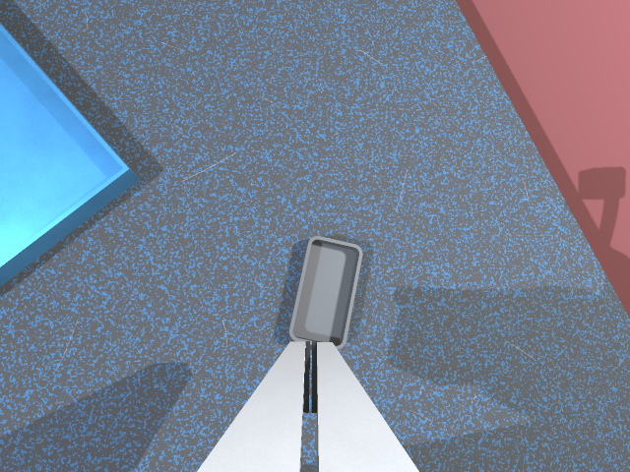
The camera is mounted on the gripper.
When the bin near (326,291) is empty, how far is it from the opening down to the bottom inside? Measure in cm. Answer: 1.1
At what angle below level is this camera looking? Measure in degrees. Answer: 79
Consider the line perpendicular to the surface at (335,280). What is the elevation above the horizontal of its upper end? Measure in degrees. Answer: 90
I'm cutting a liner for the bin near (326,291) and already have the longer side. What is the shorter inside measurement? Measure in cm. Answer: 3.0
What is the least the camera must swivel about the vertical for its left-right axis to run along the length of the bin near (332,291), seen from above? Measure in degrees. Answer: 78
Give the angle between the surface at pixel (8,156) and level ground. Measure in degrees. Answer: 0
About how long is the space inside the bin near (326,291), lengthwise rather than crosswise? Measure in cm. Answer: 6.0
